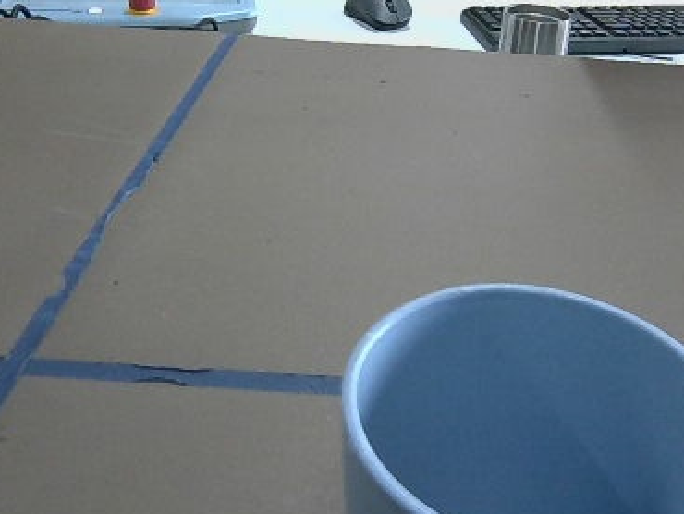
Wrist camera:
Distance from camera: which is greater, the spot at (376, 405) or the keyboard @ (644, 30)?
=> the keyboard @ (644, 30)
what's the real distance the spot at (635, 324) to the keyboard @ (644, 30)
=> 908 millimeters
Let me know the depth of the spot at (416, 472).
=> 210 millimeters
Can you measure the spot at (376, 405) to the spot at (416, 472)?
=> 30 millimeters
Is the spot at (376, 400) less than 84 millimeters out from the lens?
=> no
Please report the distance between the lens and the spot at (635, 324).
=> 187 millimeters
